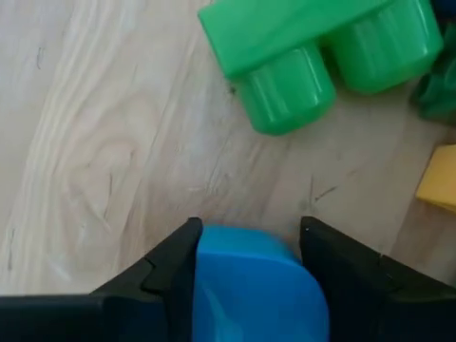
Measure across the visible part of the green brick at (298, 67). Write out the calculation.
True size ≈ 5.7 cm
Opposite edges: (220, 67), (429, 67)
Size in the image = 429 - 220 = 209 px
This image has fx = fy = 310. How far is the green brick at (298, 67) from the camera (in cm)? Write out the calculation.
Distance from the camera = focal length × true size / size in the image = 310 × 5.7 / 209 = 8.5 cm
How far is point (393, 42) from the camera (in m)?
0.080
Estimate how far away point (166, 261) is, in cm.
7.2
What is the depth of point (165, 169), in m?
0.115
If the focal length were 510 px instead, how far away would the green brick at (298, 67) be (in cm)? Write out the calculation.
Distance from the camera = focal length × true size / size in the image = 510 × 5.7 / 209 = 13.9 cm
